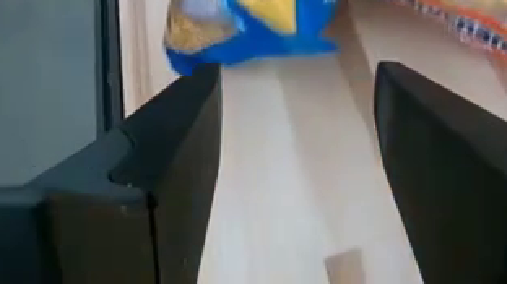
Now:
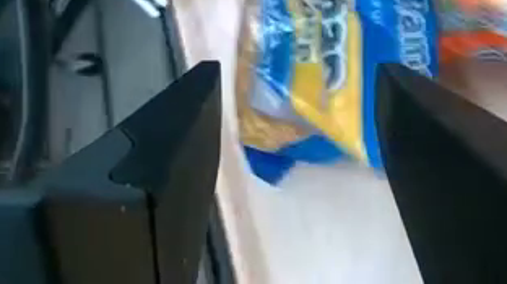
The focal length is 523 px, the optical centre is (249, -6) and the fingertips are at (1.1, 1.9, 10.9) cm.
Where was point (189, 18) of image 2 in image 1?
out of view
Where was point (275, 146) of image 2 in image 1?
[198, 46]
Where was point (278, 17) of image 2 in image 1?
out of view
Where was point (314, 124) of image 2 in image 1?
[251, 9]
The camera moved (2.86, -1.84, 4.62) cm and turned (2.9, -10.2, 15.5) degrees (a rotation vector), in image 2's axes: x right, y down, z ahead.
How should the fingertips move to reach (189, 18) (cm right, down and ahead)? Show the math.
Same point in image 1: out of view, so can't triangulate
Estimated depth ≈ 31.2 cm
Right of the camera = (x − centre x) × depth / focal length = (189 − 249) × 31.2 / 523 = -3.6 cm
Down from the camera = (y − centre y) × depth / focal length = (18 − (-6)) × 31.2 / 523 = 1.4 cm
Offset = (right, down, depth) − fingertips = (-3.6, 1.4, 31.2) − (1.1, 1.9, 10.9) = (-4.7, -0.5, 20.3) cm
Is that point where the fingertips would close? no
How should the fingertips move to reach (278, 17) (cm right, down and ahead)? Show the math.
Same point in image 1: out of view, so can't triangulate
Estimated depth ≈ 18.4 cm
Right of the camera = (x − centre x) × depth / focal length = (278 − 249) × 18.4 / 523 = 1.0 cm
Down from the camera = (y − centre y) × depth / focal length = (17 − (-6)) × 18.4 / 523 = 0.8 cm
Offset = (right, down, depth) − fingertips = (1.0, 0.8, 18.4) − (1.1, 1.9, 10.9) = (-0.1, -1.1, 7.5) cm
Is that point where the fingertips would close? no
